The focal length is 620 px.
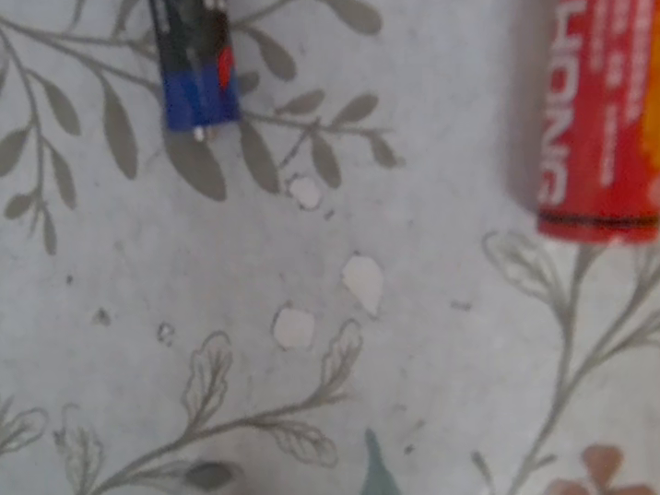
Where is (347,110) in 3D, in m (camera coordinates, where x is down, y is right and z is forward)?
(-0.017, 0.001, 0.085)

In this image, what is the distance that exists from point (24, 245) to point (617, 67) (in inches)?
3.09

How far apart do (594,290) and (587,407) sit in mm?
16

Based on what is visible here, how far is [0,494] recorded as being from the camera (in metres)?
0.09

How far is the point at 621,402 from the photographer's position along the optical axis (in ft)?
0.30

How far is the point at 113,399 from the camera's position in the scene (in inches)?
3.53

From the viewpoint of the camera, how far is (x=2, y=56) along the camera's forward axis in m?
0.08

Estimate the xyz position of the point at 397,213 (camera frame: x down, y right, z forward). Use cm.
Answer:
(-0.4, 0.8, 8.7)

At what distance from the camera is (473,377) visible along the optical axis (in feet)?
0.30

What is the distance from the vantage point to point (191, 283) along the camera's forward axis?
0.287 feet

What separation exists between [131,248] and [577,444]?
6.9 cm

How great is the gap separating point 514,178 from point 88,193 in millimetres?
58

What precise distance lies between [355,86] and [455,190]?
19 mm

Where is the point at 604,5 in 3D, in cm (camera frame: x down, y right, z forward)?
(-2.4, 2.9, 7.5)

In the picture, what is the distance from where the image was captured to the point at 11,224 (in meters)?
0.09

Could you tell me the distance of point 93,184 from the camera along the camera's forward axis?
0.09m

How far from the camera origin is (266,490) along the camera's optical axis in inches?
3.65

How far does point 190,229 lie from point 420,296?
34 mm
